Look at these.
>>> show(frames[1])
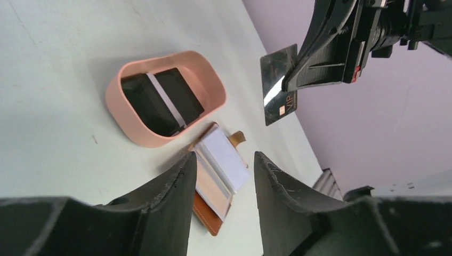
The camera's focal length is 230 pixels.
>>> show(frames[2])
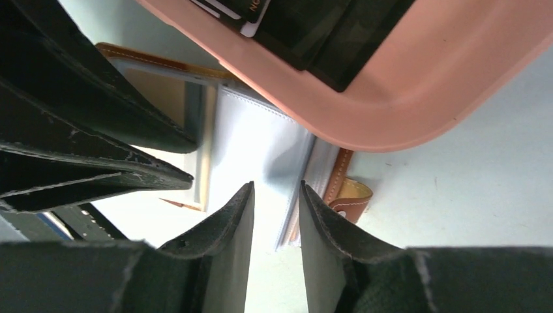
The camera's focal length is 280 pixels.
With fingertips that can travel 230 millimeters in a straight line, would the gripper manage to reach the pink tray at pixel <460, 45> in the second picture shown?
yes

